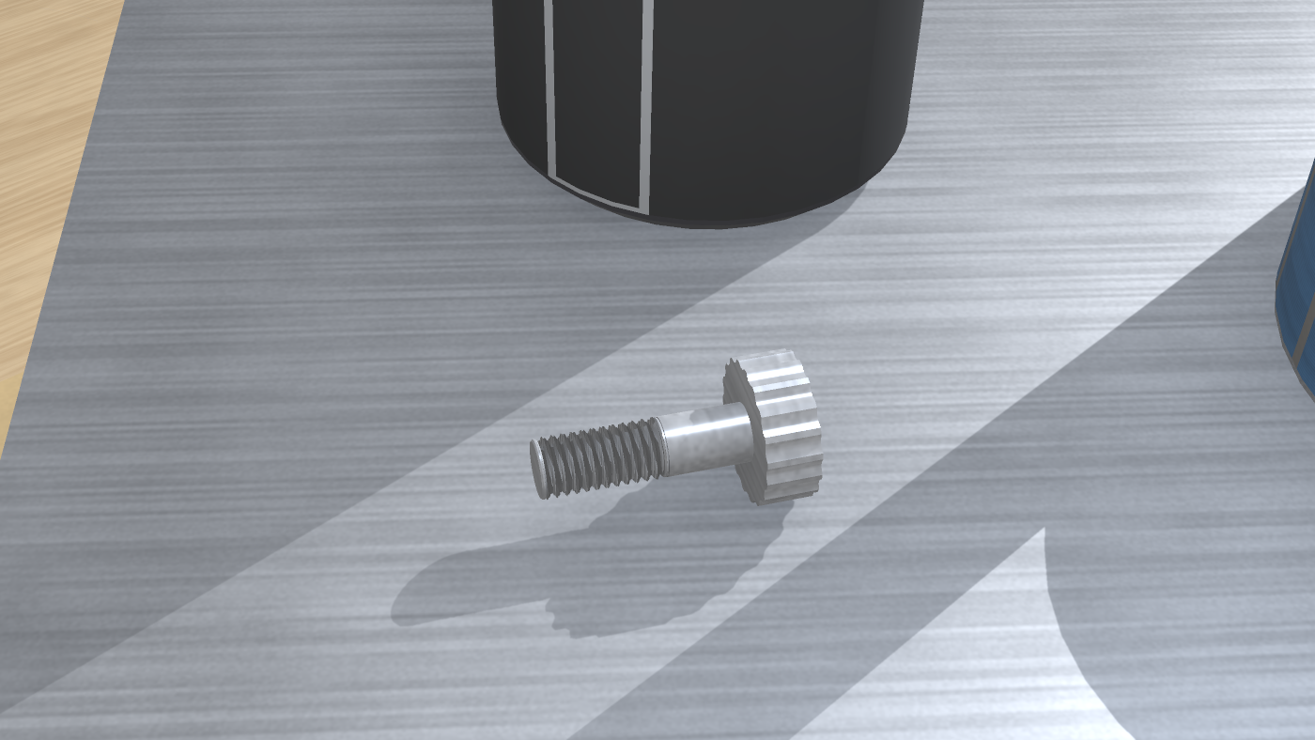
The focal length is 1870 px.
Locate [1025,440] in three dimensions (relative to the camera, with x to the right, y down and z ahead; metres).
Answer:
(0.049, 0.010, 0.252)

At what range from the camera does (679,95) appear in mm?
261

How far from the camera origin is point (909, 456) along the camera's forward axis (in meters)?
0.249

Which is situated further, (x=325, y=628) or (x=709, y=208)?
(x=709, y=208)

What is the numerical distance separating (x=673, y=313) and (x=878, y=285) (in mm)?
31

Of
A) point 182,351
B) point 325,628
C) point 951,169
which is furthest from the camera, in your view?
point 951,169

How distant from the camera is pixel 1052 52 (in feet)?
1.049

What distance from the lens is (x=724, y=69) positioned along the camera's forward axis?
25.8cm

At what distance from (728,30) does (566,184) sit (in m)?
0.040

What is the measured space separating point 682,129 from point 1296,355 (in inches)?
3.56

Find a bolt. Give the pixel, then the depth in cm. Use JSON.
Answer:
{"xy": [729, 434], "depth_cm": 23.4}

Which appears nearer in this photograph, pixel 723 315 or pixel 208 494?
pixel 208 494

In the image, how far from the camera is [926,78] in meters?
0.313

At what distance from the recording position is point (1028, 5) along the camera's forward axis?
33.0 cm

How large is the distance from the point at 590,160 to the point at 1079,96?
89mm

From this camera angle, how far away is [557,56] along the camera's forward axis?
0.267m

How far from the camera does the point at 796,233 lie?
0.927 feet

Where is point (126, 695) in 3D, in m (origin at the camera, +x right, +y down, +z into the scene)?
(-0.062, 0.038, 0.218)
